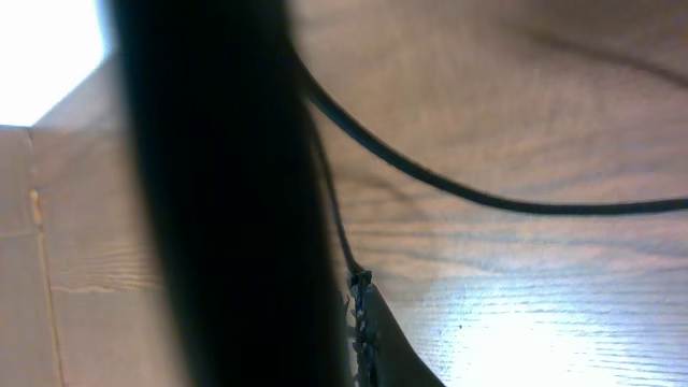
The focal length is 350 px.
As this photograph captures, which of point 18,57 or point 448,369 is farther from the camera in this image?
point 18,57

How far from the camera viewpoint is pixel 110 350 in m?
0.57

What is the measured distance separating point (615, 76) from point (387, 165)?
149 millimetres

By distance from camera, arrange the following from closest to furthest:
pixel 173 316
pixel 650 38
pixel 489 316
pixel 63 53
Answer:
pixel 650 38 → pixel 489 316 → pixel 173 316 → pixel 63 53

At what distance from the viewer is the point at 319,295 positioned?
31.9cm

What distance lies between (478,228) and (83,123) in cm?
63.6

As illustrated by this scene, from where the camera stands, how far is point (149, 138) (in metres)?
0.46

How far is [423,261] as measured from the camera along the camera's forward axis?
26.3 centimetres

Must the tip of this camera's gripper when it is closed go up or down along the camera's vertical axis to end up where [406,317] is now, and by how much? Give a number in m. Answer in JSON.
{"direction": "down", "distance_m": 0.064}

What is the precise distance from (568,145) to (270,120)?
0.814ft

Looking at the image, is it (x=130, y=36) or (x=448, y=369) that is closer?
(x=448, y=369)

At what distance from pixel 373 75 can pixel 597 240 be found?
0.19 metres

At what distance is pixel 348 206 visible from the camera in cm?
29.7

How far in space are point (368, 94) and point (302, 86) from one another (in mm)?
69

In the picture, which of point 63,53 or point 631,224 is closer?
point 631,224

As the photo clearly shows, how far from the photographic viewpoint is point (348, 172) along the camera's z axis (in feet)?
0.97

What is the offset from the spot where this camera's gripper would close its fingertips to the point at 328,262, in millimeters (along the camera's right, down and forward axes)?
(-11, 29, 216)

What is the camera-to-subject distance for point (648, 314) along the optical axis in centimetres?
19.2

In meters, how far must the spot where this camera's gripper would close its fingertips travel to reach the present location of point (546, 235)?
0.18

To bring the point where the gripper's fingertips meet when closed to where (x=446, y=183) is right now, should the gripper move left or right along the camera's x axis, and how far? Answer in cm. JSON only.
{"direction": "right", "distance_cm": 7.6}

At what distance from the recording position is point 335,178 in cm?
30.2

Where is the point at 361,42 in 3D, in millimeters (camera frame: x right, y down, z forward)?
(17, -121, 281)

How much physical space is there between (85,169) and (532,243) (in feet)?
2.16

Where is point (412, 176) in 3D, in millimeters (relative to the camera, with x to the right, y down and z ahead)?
(54, -11, 264)

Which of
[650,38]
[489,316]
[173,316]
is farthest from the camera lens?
[173,316]

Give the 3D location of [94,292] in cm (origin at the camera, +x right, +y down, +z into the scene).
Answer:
(-42.0, 17.2, 58.8)

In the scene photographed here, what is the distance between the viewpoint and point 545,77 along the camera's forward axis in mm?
213
